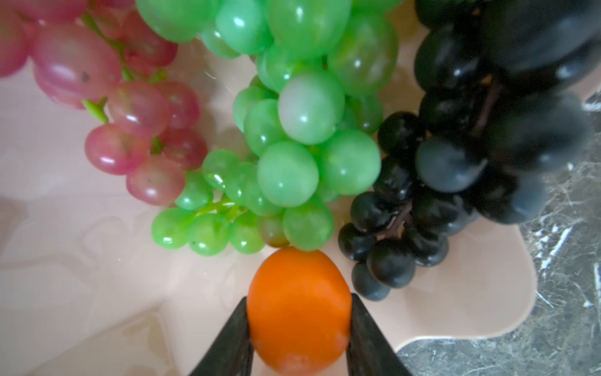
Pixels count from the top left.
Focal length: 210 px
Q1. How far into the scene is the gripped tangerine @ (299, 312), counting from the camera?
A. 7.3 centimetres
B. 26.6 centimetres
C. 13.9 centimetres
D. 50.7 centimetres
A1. A

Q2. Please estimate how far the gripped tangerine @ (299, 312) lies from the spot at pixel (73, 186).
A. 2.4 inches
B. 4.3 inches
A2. B

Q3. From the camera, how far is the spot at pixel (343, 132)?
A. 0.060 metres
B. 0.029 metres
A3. A

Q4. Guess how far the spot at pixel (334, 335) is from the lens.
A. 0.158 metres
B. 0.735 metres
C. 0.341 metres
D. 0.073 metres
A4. D

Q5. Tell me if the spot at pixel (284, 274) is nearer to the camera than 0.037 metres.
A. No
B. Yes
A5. A

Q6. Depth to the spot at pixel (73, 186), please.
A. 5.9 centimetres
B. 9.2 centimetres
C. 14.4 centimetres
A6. B

